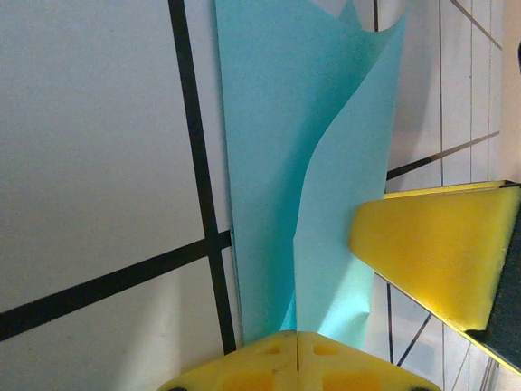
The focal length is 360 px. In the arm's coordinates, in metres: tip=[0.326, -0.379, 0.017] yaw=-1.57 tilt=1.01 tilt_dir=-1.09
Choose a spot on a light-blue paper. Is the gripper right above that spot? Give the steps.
Light-blue paper: at (310, 81)
Spot straight below the gripper: (266, 341)
Error right in the image ≈ 0.019 m
Error up in the image ≈ 0.076 m
Image right, in the arm's axes = (cos(yaw), sin(yaw)) = (cos(-1.57), sin(-1.57)) = (0.001, -1.000)
Image up, in the arm's axes = (-sin(yaw), cos(yaw)) = (1.000, 0.001)
Move = error right * image right + error up * image up = 0.019 * (0.001, -1.000) + 0.076 * (1.000, 0.001) = (0.076, -0.019) m
Target = tip + move = (0.326, -0.379) + (0.076, -0.019) = (0.402, -0.398) m
Length of the move = sqrt(0.076^2 + (-0.019)^2) = 0.078 m
Lined up (within 0.02 m)? 0.078 >= 0.02, so no
